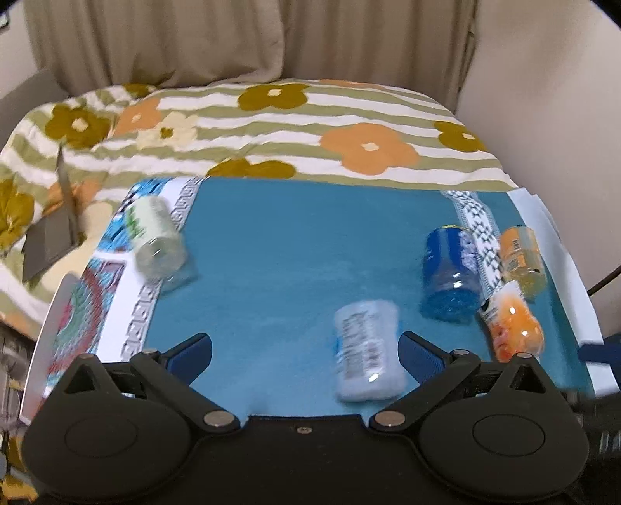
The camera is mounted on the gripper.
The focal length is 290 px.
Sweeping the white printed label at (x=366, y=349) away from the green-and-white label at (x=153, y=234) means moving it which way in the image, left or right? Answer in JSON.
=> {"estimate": "right"}
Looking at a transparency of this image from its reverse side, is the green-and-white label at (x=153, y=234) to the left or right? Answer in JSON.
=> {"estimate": "right"}
